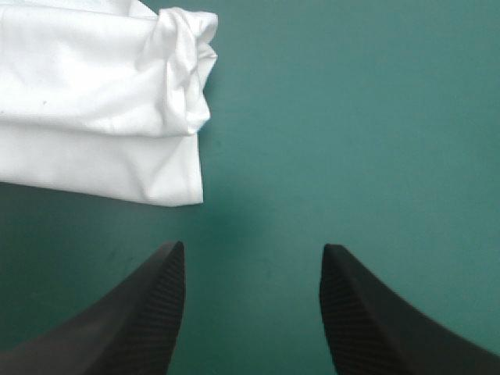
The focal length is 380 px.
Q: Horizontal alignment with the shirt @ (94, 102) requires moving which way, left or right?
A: Left
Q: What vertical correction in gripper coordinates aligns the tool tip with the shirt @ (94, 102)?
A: Up by 1.1 in
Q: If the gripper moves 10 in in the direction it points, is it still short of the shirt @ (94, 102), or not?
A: No
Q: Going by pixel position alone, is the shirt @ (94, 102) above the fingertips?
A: Yes
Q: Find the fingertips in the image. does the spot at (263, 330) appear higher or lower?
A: Lower
